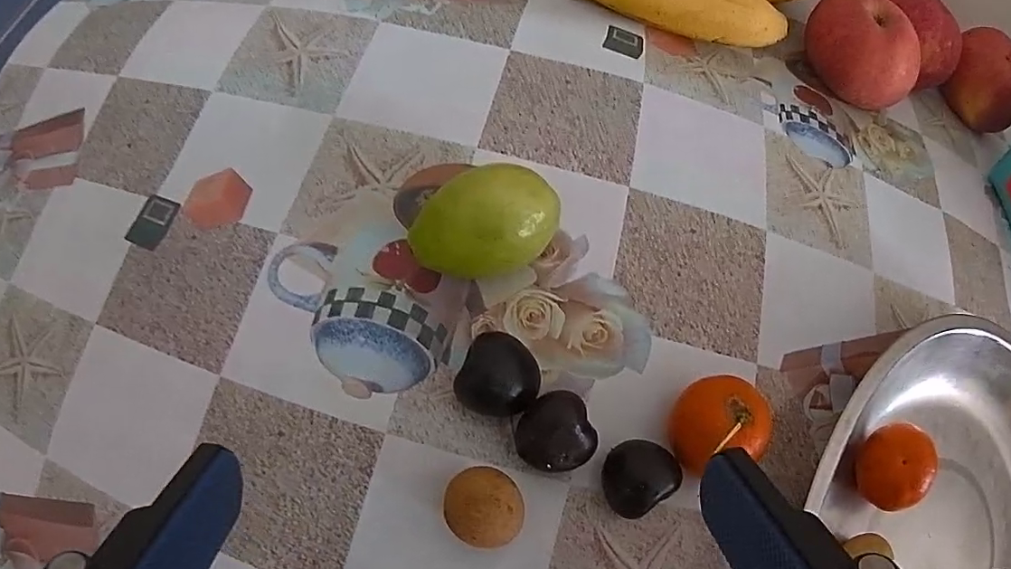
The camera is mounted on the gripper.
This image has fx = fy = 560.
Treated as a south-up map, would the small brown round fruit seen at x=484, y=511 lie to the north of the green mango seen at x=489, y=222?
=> yes
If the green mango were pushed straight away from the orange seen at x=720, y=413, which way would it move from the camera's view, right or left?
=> left
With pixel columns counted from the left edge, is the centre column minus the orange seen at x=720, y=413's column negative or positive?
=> negative
